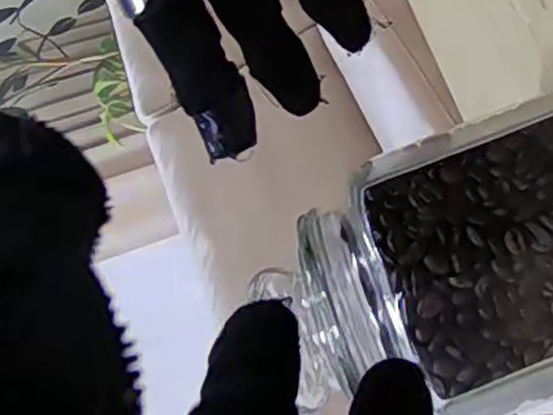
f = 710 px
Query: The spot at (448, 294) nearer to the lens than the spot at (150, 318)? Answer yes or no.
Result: yes
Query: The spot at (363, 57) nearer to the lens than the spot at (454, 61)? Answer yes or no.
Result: no
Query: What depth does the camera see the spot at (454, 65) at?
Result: The depth is 639 mm.
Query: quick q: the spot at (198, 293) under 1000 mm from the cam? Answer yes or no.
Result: yes
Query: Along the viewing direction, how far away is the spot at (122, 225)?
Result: Looks like 697 mm.
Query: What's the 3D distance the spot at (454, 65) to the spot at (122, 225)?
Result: Close to 344 mm.
